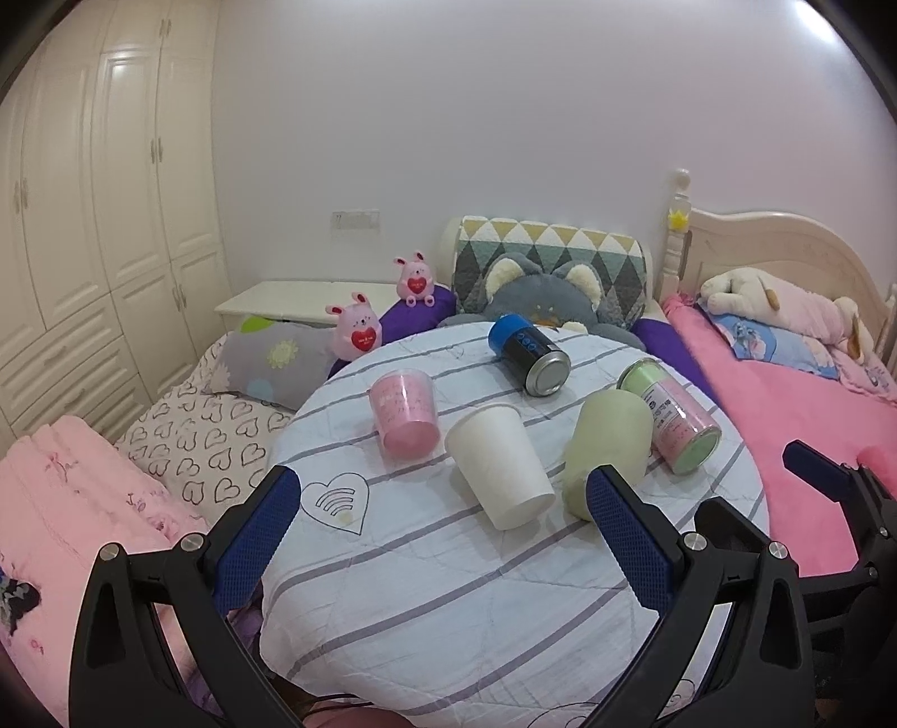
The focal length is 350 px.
Prompt: So that the arms' paths don't cross, which object should the left-hand arm in the image handle, the pink-and-green can seen at (672, 416) or the blue-and-black can seen at (528, 354)?
Response: The blue-and-black can.

Prompt: For the blue-and-black can seen at (528, 354) and the white paper cup seen at (499, 465) to be equally far from the camera by moving only the blue-and-black can seen at (528, 354), should the blue-and-black can seen at (528, 354) go away from the camera or toward the camera?
Response: Toward the camera.

Prompt: Cutting a strip off one side of this photo to lose the blue-and-black can seen at (528, 354) but keep the pink-and-green can seen at (672, 416), which side should I cut, left or right?
Response: Left.

